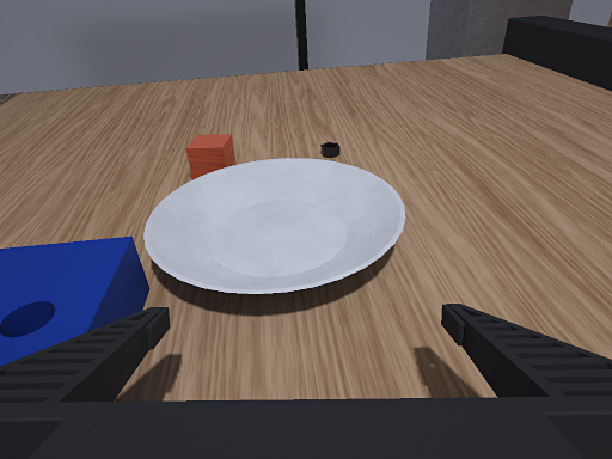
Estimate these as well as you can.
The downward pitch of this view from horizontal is 33°.
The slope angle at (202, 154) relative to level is 88°.
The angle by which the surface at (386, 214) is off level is 32°.
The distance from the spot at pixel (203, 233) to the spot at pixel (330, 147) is 16.7 cm.
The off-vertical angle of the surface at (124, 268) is 1°.
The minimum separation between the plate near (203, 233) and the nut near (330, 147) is 5.6 cm.
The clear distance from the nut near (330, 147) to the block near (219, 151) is 7.9 cm.
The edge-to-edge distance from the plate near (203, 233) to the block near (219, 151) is 2.0 cm.
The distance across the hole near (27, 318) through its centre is 2.1 cm.
